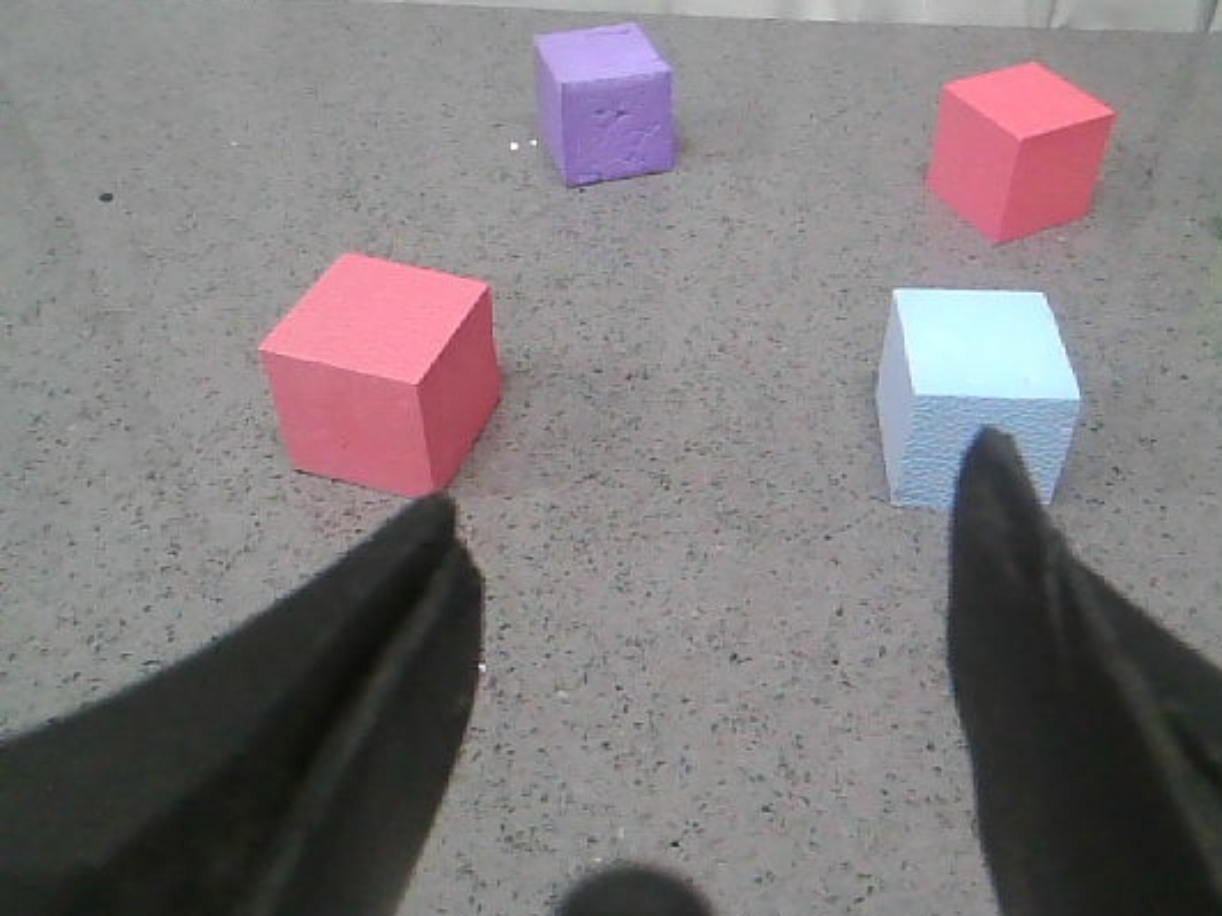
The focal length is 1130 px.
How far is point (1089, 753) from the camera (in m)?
0.086
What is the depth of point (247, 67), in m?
0.691
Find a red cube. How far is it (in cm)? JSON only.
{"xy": [1020, 134], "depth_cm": 53.4}
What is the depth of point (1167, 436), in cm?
46.6
